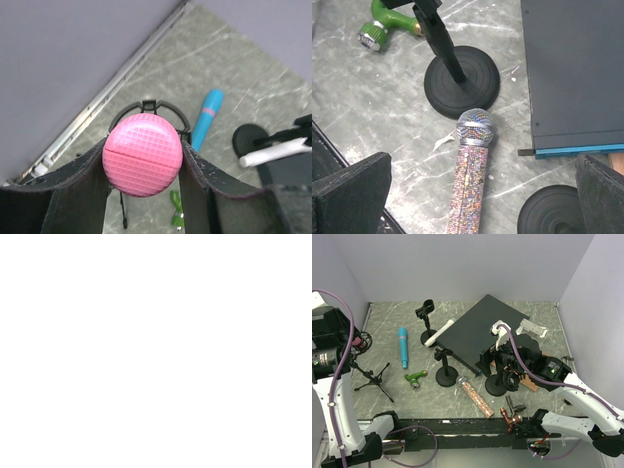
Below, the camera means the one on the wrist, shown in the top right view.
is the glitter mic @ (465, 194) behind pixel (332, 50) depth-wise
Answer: nope
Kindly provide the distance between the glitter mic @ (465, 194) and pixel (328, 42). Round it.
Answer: around 34 centimeters
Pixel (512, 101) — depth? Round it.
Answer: around 44 centimeters
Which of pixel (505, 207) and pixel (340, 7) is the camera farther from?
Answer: pixel (340, 7)
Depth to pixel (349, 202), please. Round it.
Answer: around 11 centimeters
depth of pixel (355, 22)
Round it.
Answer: around 53 centimeters
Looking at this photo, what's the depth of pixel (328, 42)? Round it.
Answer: around 53 centimeters
